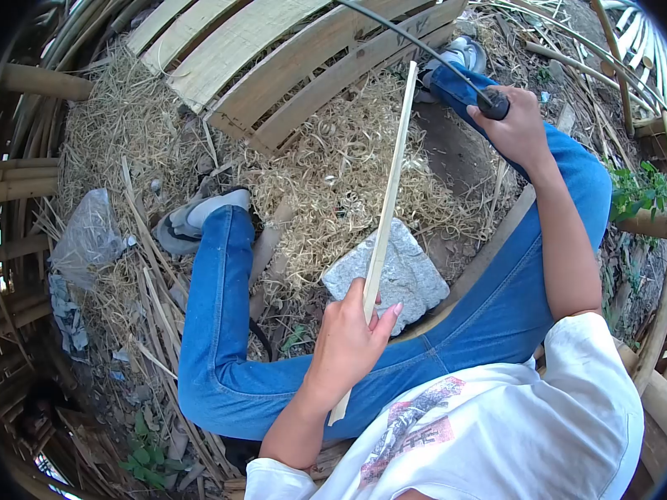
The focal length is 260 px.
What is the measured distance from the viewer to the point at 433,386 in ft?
0.94

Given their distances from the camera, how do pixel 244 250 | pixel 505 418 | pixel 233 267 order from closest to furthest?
pixel 505 418 < pixel 233 267 < pixel 244 250

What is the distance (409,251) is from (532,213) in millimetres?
247

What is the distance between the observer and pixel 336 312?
0.27 m

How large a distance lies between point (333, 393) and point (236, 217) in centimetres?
39.6

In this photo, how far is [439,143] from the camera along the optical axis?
0.54m

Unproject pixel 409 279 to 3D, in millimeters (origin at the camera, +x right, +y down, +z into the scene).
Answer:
(149, 57, 486)

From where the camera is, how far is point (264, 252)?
562 mm

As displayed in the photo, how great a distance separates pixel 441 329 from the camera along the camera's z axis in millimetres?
393

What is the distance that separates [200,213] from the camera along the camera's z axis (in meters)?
0.52

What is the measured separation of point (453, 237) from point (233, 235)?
48.7 centimetres

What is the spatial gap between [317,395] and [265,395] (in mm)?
131

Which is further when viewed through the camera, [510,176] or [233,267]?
[510,176]

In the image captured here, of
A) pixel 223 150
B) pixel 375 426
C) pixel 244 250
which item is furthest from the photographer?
pixel 223 150

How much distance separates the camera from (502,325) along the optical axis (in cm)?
31.9

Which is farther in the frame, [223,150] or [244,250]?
[223,150]

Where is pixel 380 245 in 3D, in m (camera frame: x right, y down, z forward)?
(0.053, -0.005, 0.287)

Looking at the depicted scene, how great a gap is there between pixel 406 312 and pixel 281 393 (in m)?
0.29

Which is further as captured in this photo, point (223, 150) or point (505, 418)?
point (223, 150)

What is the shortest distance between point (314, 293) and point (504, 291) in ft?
1.35

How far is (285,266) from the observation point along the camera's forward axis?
22.05 inches

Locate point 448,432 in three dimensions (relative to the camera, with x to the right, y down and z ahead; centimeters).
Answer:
(11.6, 18.4, 19.0)

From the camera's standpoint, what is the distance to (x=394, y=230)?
1.581 ft
